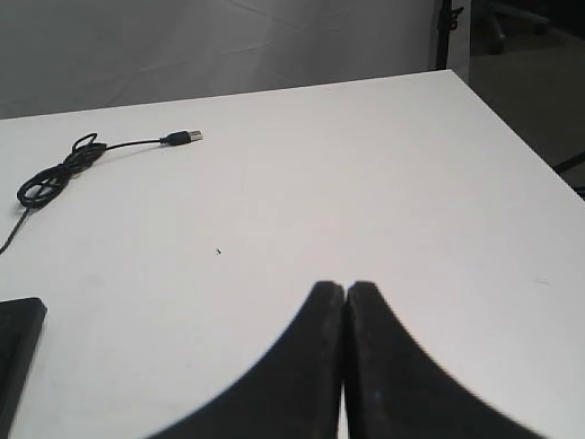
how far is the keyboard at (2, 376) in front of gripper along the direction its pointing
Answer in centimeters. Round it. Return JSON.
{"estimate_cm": 15}
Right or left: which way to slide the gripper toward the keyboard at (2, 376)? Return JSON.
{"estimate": "left"}
